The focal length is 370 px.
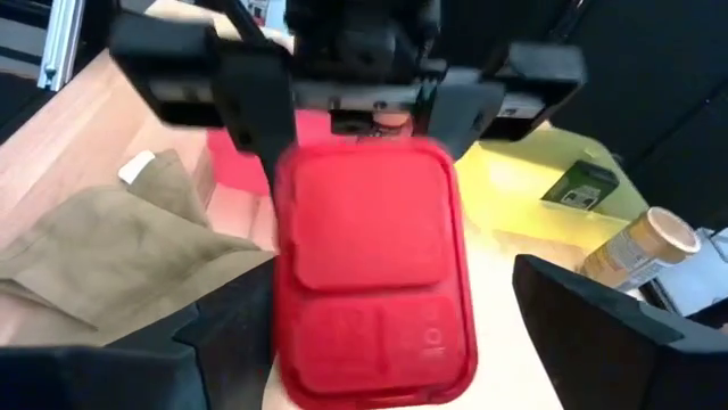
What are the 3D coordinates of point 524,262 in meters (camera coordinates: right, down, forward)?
(0.043, 0.015, 0.100)

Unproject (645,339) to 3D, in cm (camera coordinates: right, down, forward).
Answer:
(4.6, 2.2, 6.1)

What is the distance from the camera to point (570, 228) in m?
0.468

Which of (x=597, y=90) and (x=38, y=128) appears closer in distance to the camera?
(x=38, y=128)

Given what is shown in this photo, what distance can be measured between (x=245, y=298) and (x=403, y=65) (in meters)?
0.111

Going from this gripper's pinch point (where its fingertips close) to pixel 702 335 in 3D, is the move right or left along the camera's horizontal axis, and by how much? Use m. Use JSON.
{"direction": "right", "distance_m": 0.047}

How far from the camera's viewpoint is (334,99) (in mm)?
156

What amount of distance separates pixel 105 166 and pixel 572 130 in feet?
4.544

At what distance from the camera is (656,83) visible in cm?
114.4

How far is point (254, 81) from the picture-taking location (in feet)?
0.429

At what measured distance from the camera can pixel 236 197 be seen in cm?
37.1

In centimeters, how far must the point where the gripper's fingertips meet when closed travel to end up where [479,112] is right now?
7.5

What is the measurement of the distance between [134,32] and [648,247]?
0.469 m

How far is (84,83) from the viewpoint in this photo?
0.410 metres

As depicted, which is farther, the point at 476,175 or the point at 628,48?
the point at 628,48

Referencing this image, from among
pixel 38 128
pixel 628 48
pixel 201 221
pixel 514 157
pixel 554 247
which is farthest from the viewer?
pixel 628 48

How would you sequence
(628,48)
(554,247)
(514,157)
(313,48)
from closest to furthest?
(313,48) < (554,247) < (514,157) < (628,48)

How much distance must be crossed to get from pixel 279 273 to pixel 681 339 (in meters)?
0.079

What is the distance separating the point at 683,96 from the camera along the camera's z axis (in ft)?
3.811

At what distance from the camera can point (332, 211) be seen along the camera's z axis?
9.1 cm

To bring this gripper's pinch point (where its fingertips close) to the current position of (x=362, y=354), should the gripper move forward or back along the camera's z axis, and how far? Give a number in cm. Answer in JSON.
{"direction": "back", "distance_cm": 2.8}

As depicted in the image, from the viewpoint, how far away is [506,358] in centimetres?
34.8

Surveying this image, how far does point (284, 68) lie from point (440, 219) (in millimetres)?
86

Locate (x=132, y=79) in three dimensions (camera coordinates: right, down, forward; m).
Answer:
(-0.088, -0.048, 0.136)

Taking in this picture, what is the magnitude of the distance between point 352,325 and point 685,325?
6.3 cm

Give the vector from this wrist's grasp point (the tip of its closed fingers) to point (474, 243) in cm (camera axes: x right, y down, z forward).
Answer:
(11.8, 2.4, 33.1)

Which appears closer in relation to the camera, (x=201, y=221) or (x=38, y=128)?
(x=201, y=221)
